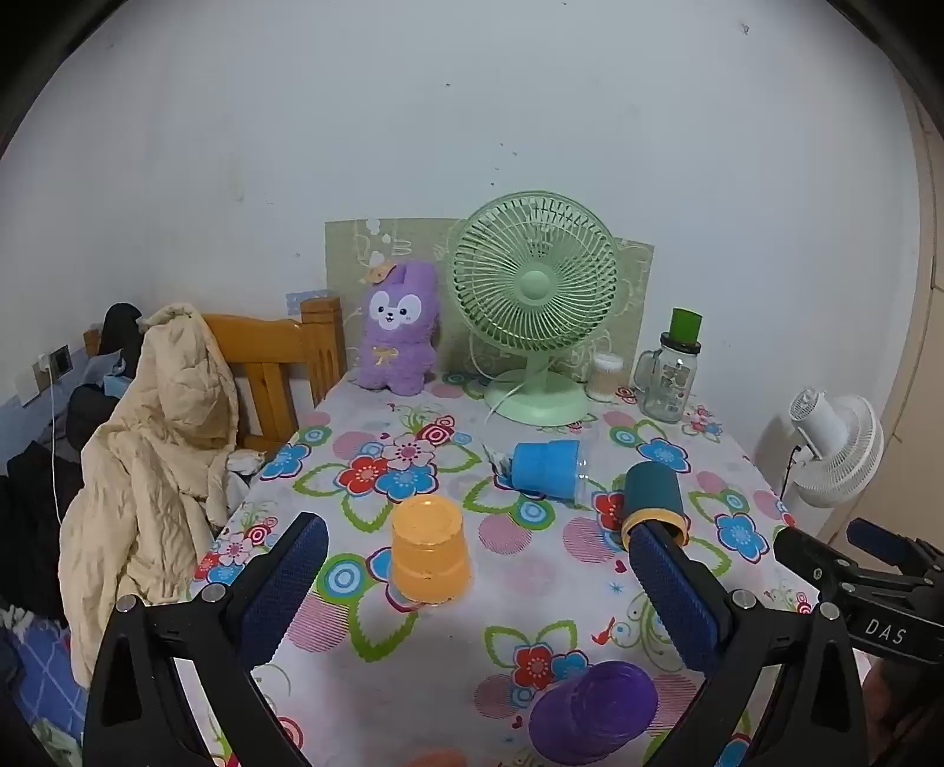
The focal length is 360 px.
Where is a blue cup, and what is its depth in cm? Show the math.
Pixel: (546, 471)
Endpoints: (542, 493), (546, 443)
Apparent size = sqrt((546 - 542)**2 + (493 - 443)**2) = 50 px
Real size ~ 5.5 cm
Distance from the camera = focal length * real size / apparent size = 360 * 5.5 / 50 = 39.6 cm
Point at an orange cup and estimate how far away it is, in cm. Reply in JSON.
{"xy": [429, 549], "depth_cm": 24.6}
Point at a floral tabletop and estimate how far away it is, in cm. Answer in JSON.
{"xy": [425, 655], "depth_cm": 23.5}
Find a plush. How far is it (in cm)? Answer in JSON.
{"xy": [399, 331], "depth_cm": 56.7}
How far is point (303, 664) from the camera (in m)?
0.21
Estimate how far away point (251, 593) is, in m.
0.07
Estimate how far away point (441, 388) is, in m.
0.64
